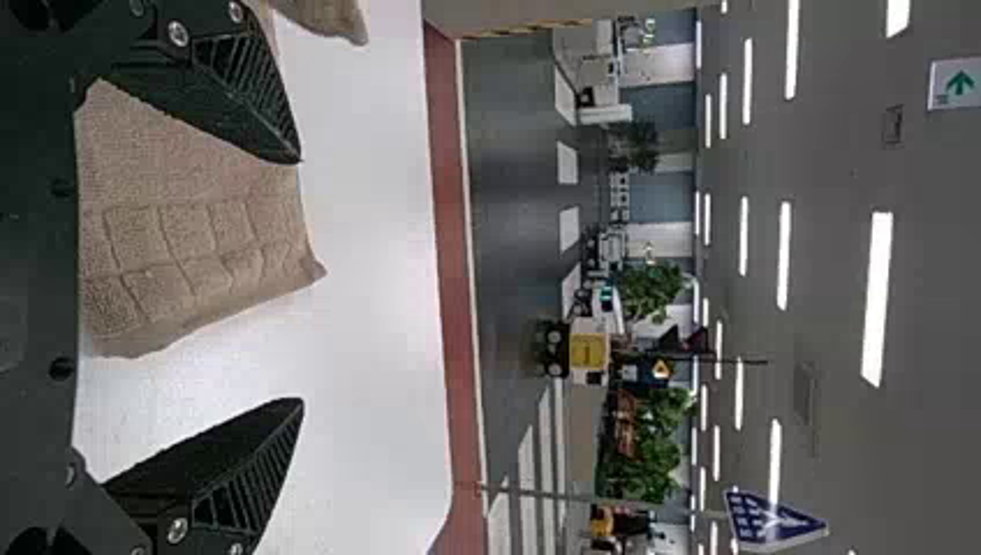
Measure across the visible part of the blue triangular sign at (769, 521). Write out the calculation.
Actual span: about 50.6 cm
Opposite edges: (732, 521), (824, 521)
Span in the image = 824 - 732 = 92 px
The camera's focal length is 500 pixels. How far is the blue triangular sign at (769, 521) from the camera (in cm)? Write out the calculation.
Distance = focal length * actual span / span in the image = 500 * 50.6 / 92 = 275.0 cm
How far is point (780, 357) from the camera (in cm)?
609.6
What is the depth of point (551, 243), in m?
6.201
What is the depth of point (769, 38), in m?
6.532
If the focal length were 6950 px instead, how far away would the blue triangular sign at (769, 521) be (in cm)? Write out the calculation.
Distance = focal length * actual span / span in the image = 6950 * 50.6 / 92 = 3822.5 cm
